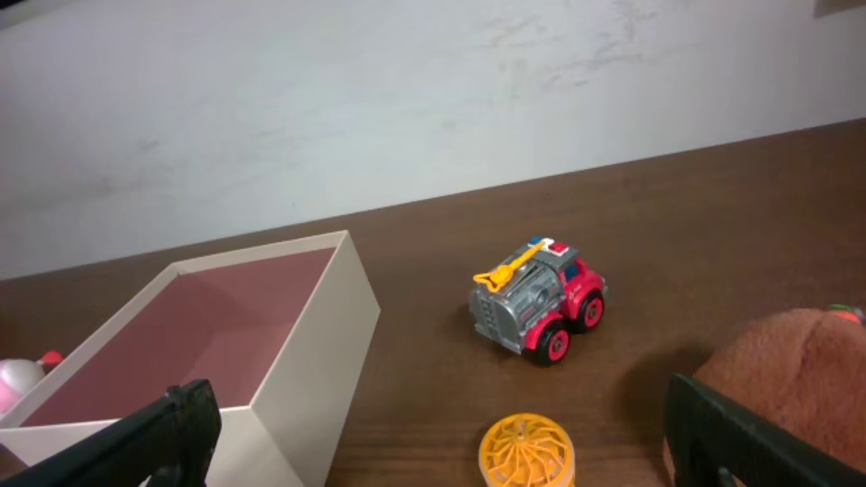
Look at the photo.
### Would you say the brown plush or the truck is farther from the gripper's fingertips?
truck

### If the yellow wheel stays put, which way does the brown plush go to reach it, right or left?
left

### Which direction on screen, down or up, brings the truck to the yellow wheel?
down

